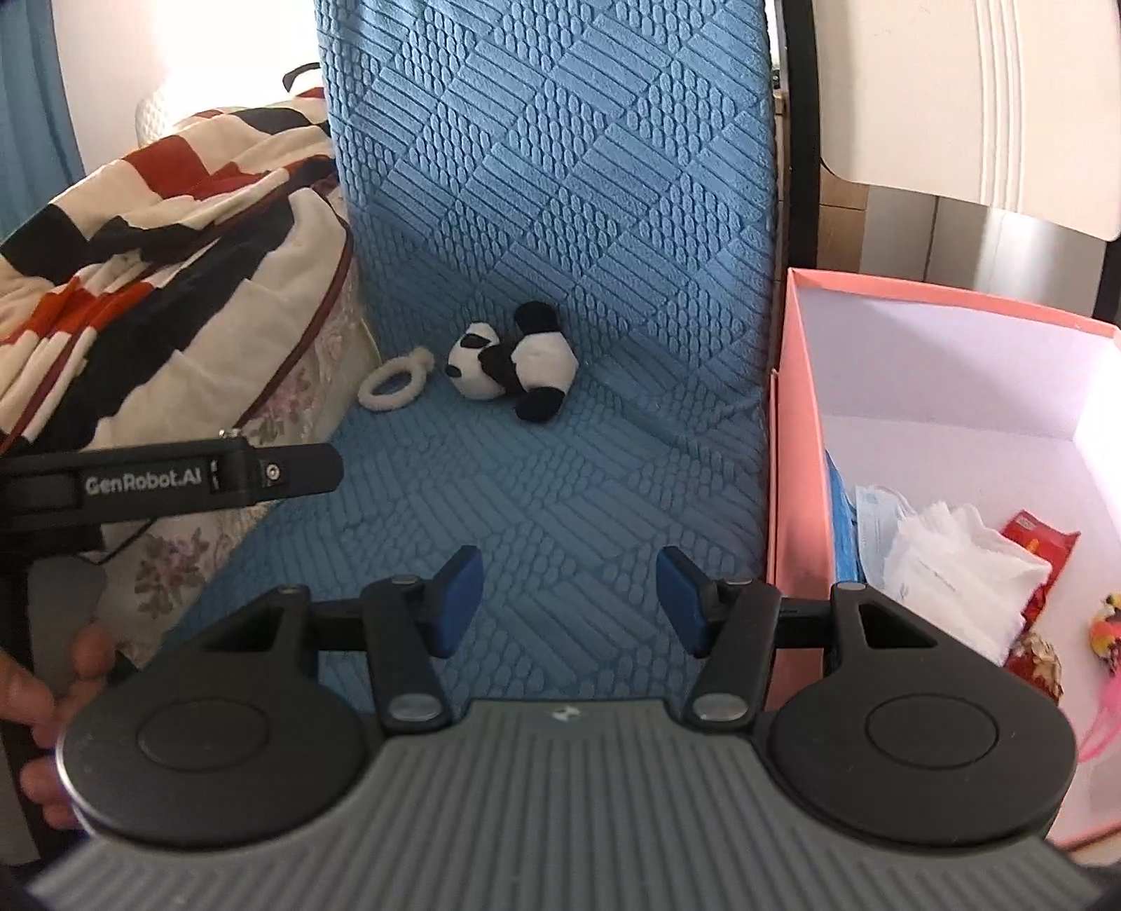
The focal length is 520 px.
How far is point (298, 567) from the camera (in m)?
0.319
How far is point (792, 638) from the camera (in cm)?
8.6
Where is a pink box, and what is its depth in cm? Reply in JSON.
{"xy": [936, 393], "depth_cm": 32.3}
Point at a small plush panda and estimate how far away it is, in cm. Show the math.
Pixel: (534, 368)
Edge pixels: (464, 333), (574, 377)
Span in the image = sqrt((574 - 464)^2 + (377 - 333)^2) = 118 px
True span: about 9.7 cm
Depth = focal length * true span / span in the image = 520 * 9.7 / 118 = 42.7 cm
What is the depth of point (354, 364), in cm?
45.1
